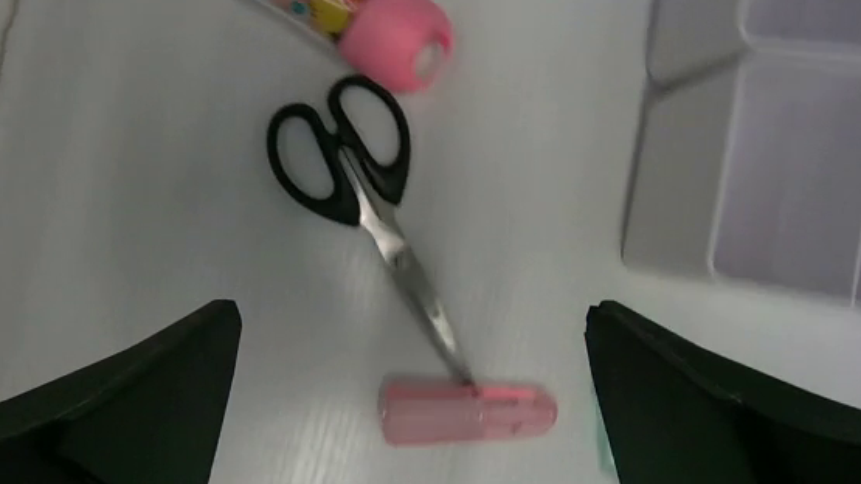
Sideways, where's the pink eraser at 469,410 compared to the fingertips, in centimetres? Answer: right 2.6 centimetres
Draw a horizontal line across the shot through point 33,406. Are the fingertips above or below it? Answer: above
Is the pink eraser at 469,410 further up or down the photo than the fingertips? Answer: down
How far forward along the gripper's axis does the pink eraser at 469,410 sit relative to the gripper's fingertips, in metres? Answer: 0.042 metres
